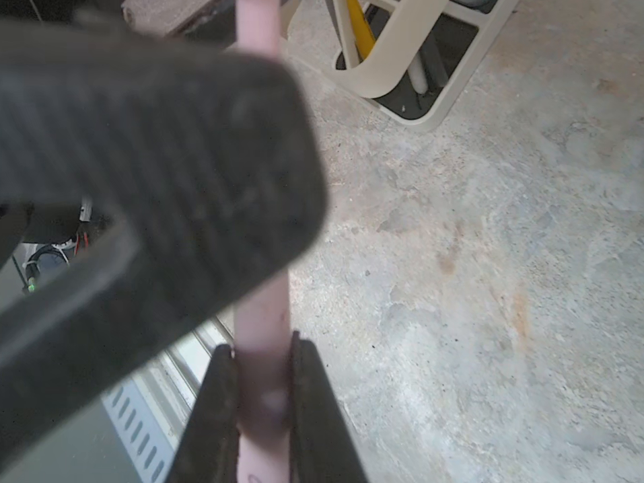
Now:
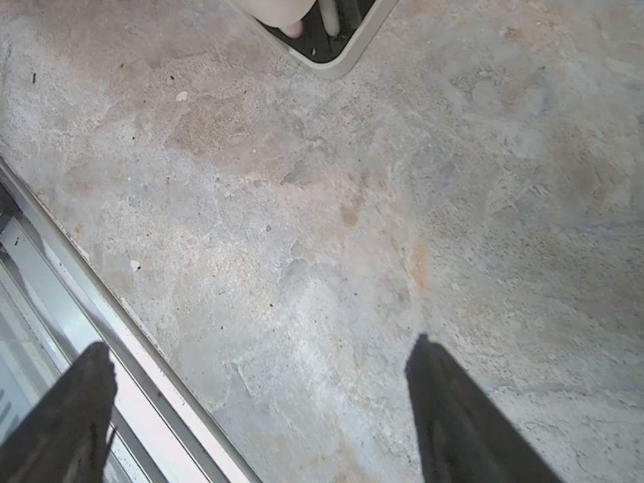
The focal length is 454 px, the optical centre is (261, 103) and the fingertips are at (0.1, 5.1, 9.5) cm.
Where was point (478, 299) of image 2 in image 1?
[585, 352]
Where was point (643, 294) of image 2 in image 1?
out of view
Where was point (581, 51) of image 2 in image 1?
out of view
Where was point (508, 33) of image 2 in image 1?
[601, 85]
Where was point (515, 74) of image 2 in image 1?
[611, 125]
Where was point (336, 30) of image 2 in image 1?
[424, 88]
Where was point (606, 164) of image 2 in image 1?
out of view
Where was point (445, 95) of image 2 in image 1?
[537, 147]
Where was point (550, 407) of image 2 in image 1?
out of view
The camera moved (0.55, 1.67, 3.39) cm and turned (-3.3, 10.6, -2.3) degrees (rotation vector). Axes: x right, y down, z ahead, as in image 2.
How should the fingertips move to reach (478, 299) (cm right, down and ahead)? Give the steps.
In image 1: (585, 352)
Lens distortion: small, but non-square pixels can throw off triangulation
Depth ≈ 22.2 cm
Right of the camera ≈ 10.7 cm
Down from the camera ≈ 8.9 cm
From the fingertips = (right, down, depth) - fingertips = (10.7, 8.9, 22.2) - (0.1, 5.1, 9.5) = (10.6, 3.8, 12.7) cm
Between the fingers? no
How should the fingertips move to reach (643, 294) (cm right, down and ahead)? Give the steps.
In image 1: out of view, so can't triangulate
Depth ≈ 19.6 cm
Right of the camera ≈ 16.6 cm
Down from the camera ≈ 7.7 cm
From the fingertips = (right, down, depth) - fingertips = (16.6, 7.7, 19.6) - (0.1, 5.1, 9.5) = (16.5, 2.6, 10.1) cm
Between the fingers? no
